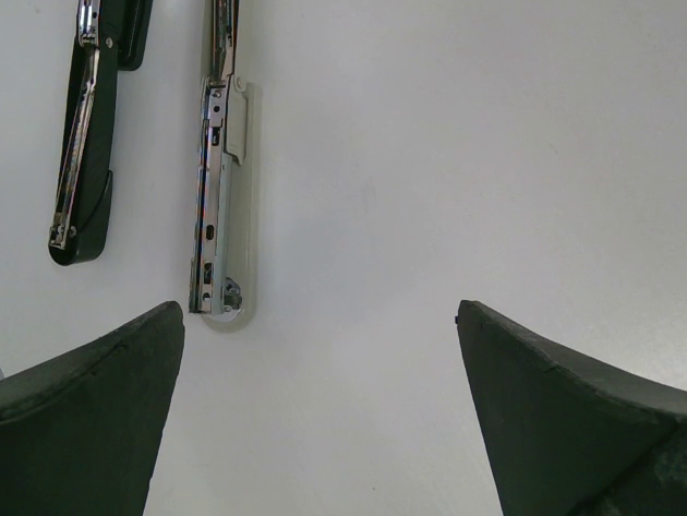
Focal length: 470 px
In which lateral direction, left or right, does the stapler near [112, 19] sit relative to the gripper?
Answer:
The lateral correction needed for the stapler near [112, 19] is to the left.
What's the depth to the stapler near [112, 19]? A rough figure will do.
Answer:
The camera is separated from the stapler near [112, 19] by 0.29 m.
